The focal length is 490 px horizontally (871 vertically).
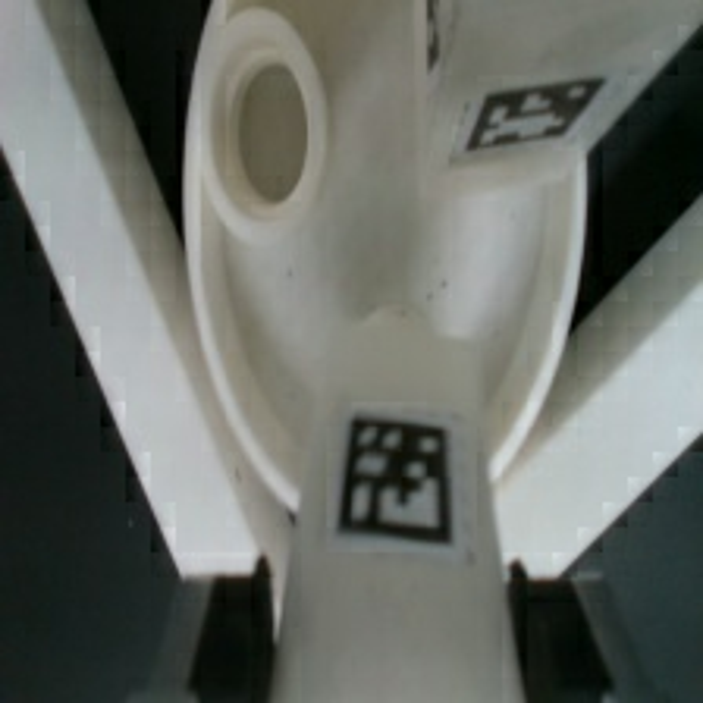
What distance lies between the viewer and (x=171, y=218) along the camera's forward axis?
0.15 metres

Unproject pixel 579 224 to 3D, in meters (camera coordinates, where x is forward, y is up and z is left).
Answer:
(0.120, 0.016, -0.054)

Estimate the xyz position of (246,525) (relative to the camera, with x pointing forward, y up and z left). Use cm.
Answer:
(13.3, -2.7, 3.0)

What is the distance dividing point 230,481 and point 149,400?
0.079 ft

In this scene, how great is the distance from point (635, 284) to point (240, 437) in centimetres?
11.4

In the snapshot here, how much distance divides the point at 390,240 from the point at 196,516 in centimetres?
6.9

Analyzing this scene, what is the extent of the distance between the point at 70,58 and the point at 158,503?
6.8 cm

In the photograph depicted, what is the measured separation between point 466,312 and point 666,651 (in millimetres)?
98

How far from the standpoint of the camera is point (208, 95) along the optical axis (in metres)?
0.12

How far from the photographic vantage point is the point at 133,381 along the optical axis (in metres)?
0.13

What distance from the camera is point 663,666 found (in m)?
0.17

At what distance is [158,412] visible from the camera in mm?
130

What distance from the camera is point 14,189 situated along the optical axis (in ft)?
0.51

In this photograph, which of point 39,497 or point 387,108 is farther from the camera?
point 39,497

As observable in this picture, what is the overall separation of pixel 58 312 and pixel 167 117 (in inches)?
2.00

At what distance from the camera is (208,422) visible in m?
0.13

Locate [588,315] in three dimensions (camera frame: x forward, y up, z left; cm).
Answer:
(15.3, 0.5, -7.1)

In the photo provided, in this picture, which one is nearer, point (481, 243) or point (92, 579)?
point (481, 243)

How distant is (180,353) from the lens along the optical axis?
0.13 m

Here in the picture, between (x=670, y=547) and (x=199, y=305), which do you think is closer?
(x=199, y=305)

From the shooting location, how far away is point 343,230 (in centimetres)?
14.4
